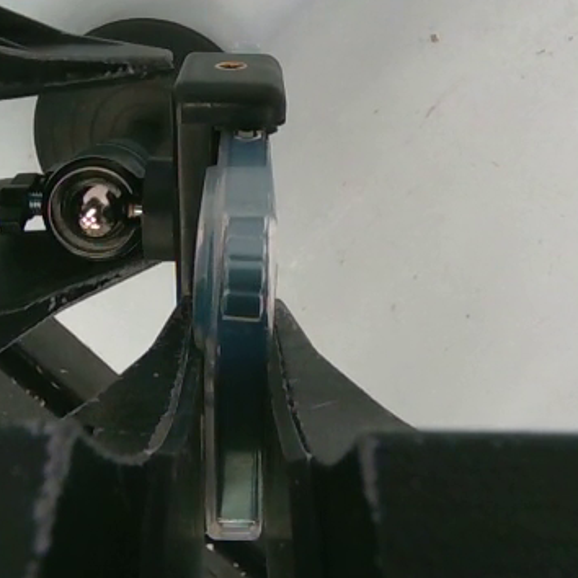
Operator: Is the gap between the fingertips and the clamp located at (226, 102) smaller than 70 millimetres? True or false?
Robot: true
